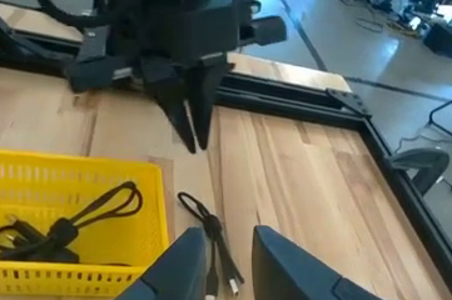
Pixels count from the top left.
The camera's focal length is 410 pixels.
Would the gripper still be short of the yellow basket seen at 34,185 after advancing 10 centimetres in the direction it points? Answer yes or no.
yes

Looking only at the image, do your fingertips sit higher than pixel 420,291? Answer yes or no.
Yes.

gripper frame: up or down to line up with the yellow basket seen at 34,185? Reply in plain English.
To aim directly at the yellow basket seen at 34,185, the end effector must shift, in its own frame, down.

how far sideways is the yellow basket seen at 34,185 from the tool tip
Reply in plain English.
For the fingers to line up with the yellow basket seen at 34,185, the hand should shift 15.0 centimetres left.

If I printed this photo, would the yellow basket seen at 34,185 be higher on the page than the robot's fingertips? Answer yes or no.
Yes.

